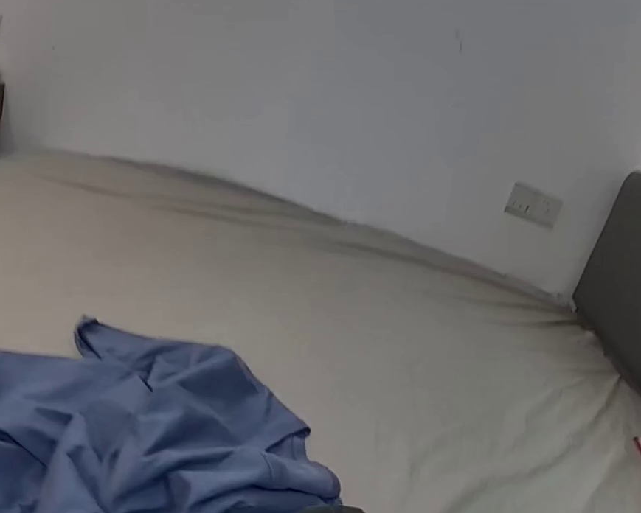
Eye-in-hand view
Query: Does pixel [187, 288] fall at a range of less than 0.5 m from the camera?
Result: no
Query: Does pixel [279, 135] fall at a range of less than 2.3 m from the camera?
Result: yes
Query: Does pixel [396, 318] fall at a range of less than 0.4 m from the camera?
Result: no
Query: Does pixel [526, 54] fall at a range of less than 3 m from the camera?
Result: yes
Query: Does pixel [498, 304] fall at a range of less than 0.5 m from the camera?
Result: no
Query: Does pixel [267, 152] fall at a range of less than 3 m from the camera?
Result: yes
